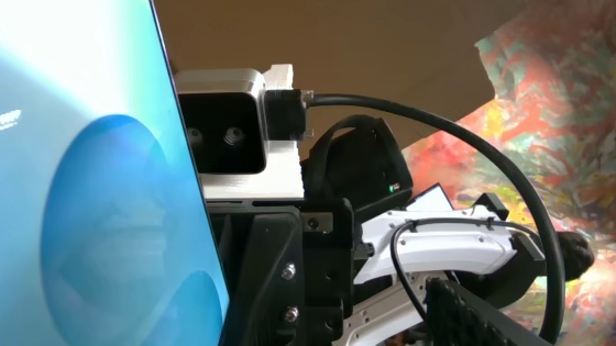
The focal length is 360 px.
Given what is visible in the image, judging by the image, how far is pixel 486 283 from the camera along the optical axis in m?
0.388

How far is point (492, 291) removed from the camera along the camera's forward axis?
387 millimetres

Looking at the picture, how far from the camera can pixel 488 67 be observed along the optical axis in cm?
241.5

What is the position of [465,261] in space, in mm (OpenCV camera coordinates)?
(156, 88, 353)

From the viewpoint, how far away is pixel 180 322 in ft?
0.279

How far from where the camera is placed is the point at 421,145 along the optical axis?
2.648 meters

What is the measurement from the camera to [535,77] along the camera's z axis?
2434 millimetres

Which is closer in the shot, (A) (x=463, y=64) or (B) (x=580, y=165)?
(A) (x=463, y=64)

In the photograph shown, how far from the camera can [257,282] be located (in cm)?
12.0

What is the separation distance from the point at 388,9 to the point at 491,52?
1.932 meters

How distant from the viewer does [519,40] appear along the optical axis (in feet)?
7.721

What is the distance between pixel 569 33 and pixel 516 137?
0.746 m

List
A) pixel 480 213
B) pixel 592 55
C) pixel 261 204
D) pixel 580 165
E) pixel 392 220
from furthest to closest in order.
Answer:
pixel 580 165
pixel 592 55
pixel 480 213
pixel 392 220
pixel 261 204

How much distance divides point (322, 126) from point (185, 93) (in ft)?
2.537

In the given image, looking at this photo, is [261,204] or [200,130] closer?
[200,130]

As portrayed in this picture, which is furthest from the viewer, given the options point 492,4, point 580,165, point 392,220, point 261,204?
point 580,165

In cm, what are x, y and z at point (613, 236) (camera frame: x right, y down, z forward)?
(245.0, 51.2, 285.6)

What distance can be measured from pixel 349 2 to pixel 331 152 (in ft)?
2.224

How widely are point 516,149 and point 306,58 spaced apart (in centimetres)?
233.7

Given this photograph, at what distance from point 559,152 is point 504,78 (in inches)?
28.68

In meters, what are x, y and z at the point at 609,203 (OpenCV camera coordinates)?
(2.344, 0.239, 2.758)

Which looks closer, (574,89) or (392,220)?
(392,220)

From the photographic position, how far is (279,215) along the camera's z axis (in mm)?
153
